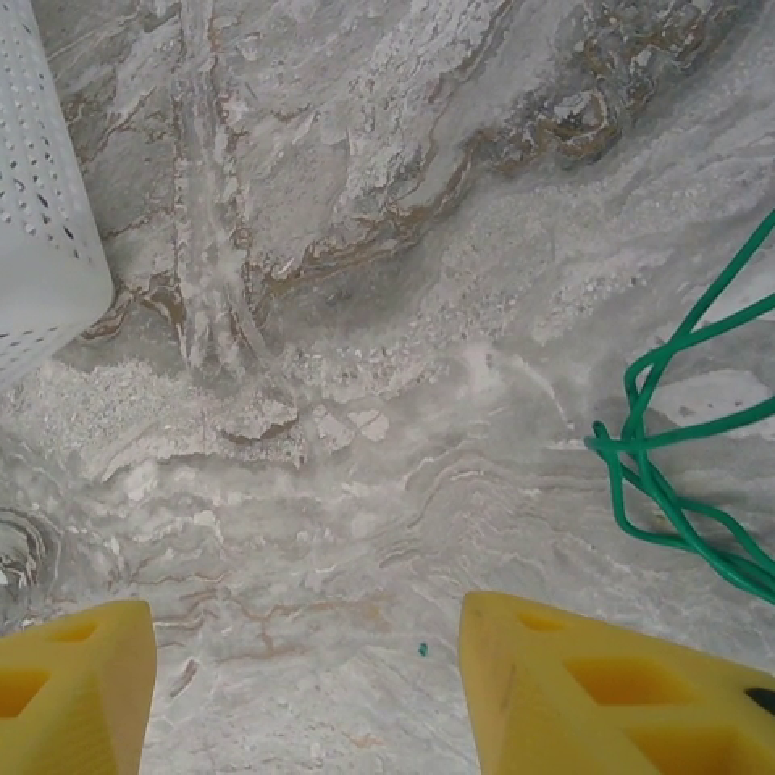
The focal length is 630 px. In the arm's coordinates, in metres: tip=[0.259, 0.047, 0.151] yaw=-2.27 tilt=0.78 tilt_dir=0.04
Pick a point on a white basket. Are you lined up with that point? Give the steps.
White basket: at (7, 210)
Spot straight below the gripper: (533, 528)
Gap right in the picture ≈ -0.165 m
Gap up in the picture ≈ 0.120 m
Picture right, in the arm's axes = (cos(yaw), sin(yaw)) = (cos(-2.27), sin(-2.27)) = (-0.644, -0.765)
Picture up, in the arm's axes = (-sin(yaw), cos(yaw)) = (0.765, -0.644)
Move = gap right · picture right + gap up · picture up = -0.165 · (-0.644, -0.765) + 0.120 · (0.765, -0.644) = (0.198, 0.049) m
Target = tip + move = (0.259, 0.047) + (0.198, 0.049) = (0.457, 0.096) m
Length of the move = √(0.198² + 0.049²) = 0.204 m
Lined up (within 0.02 m)? 0.204 ≥ 0.02, so no
